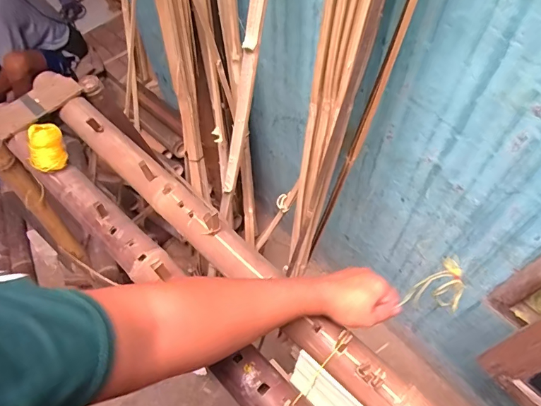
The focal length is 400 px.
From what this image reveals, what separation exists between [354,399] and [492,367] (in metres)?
0.34

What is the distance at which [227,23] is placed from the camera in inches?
36.33

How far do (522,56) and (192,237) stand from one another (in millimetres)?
550

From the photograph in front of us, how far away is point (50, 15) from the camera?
183.2cm

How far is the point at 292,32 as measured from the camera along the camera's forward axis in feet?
2.85

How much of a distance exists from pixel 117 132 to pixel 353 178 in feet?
1.82

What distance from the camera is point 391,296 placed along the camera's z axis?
1.861 feet

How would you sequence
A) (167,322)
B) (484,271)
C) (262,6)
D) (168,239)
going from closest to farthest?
(167,322), (262,6), (484,271), (168,239)

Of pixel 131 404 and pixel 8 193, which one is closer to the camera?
pixel 131 404

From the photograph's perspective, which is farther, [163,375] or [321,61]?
[321,61]

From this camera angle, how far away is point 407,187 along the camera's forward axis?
856mm

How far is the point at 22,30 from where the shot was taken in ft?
6.00

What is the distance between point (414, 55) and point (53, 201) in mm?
972

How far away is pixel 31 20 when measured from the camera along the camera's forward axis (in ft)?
5.88

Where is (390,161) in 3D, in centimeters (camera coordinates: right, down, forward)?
(25.3, -8.8, 85.3)

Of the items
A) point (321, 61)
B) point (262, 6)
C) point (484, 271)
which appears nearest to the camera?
point (321, 61)

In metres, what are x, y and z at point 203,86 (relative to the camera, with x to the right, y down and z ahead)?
(-0.191, -0.330, 1.133)

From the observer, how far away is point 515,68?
0.53 metres

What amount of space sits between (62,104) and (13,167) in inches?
6.85

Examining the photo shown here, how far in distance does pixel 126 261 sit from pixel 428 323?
90.5 centimetres

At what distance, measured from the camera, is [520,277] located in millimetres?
764

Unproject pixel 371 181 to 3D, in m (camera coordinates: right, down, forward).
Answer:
(0.239, -0.050, 0.953)

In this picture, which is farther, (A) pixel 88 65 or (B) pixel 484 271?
(A) pixel 88 65
